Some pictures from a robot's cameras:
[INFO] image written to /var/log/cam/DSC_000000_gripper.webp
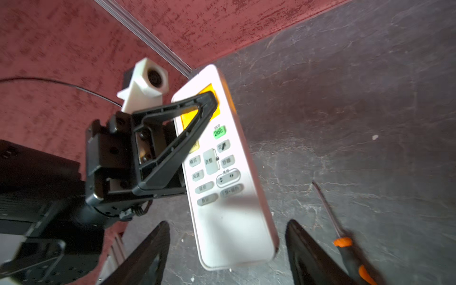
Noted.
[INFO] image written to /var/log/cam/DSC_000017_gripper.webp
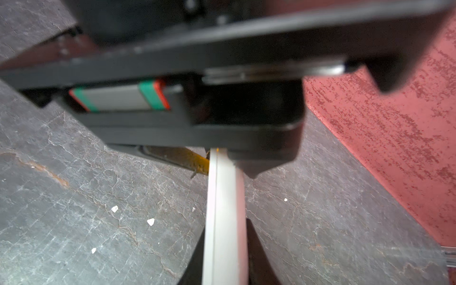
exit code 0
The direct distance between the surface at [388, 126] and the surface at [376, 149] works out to 72 millimetres.
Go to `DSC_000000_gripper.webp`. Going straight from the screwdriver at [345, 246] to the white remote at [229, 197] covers 184 millimetres.
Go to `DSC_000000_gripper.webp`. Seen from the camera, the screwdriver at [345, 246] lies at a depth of 188 millimetres.
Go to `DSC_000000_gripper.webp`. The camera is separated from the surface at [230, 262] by 95 millimetres.
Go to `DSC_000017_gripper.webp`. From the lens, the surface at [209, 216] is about 61 millimetres away.
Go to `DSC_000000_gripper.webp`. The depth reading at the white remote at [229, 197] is 101 millimetres.
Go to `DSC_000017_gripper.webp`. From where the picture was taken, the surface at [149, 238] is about 211 millimetres away.
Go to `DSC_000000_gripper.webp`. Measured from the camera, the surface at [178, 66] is 760 millimetres away.
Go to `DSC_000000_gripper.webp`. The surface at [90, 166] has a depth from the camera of 116 millimetres.
